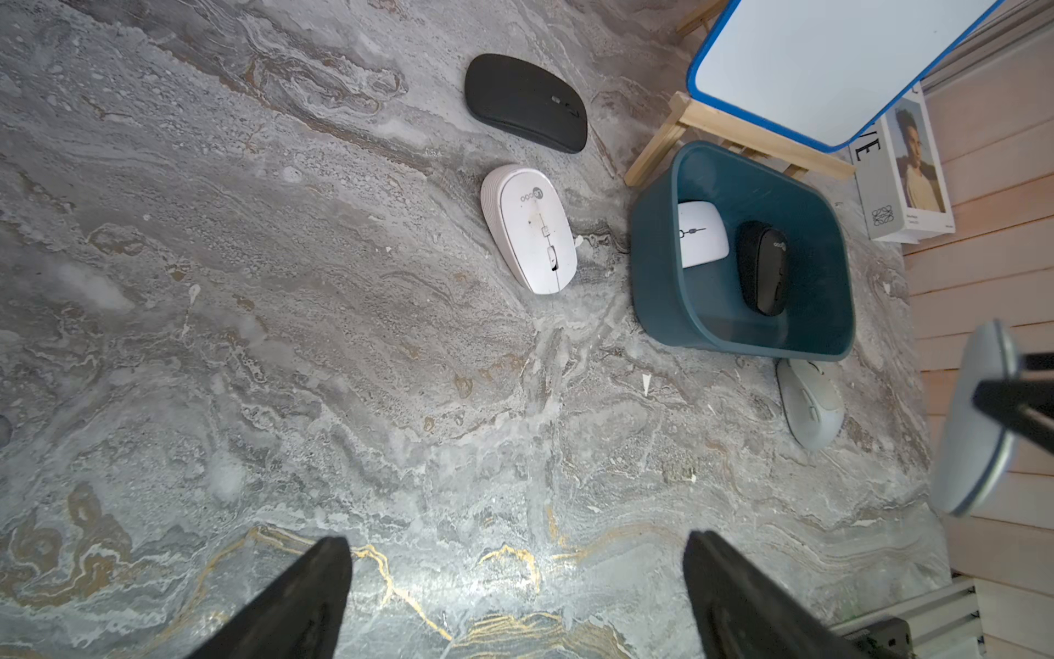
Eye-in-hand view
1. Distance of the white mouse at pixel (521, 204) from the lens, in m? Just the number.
0.266
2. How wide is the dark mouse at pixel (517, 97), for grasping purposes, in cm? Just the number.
5.9
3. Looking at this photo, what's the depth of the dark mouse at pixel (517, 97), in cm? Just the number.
29.2
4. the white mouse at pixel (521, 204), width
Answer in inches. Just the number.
2.3
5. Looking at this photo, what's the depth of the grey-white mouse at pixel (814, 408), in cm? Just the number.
37.2
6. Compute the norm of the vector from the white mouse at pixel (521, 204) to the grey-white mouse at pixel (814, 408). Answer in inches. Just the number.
13.9
